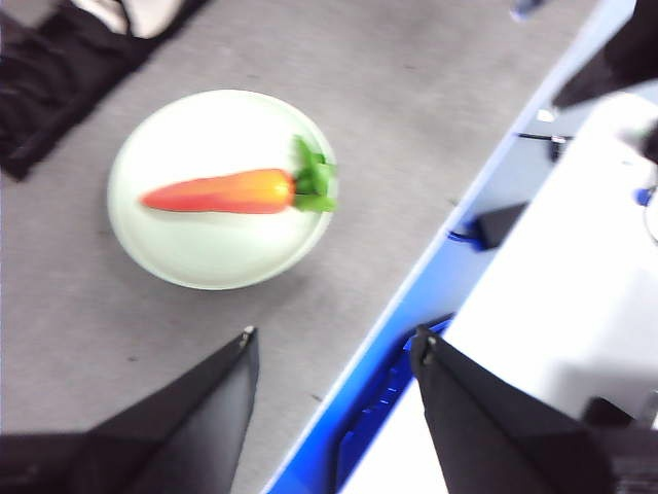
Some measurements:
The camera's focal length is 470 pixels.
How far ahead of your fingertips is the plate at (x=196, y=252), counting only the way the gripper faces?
Close to 11.0 in.

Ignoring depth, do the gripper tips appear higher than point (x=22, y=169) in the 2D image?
No.

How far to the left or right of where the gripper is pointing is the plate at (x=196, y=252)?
Roughly 5.0 in left for the plate at (x=196, y=252).

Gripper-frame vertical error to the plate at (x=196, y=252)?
Move the gripper 3.2 in down.

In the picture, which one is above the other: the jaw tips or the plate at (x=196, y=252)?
The plate at (x=196, y=252) appears above the jaw tips in the picture.

